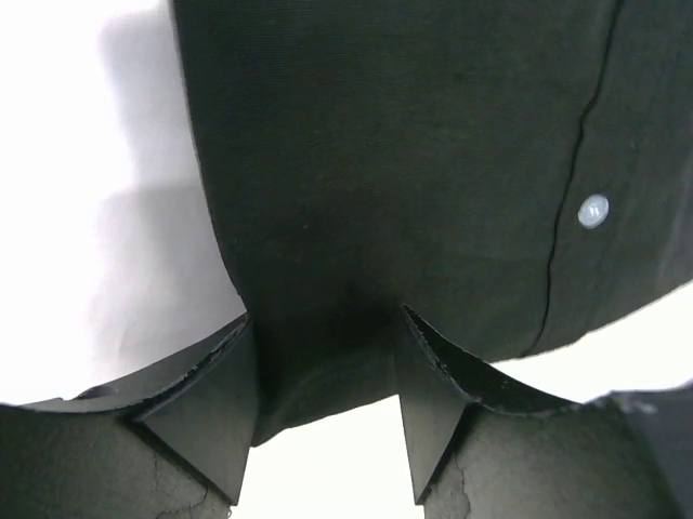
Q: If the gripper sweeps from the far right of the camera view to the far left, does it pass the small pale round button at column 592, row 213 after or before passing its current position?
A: before
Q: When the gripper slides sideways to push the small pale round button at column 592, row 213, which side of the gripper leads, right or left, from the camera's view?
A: right
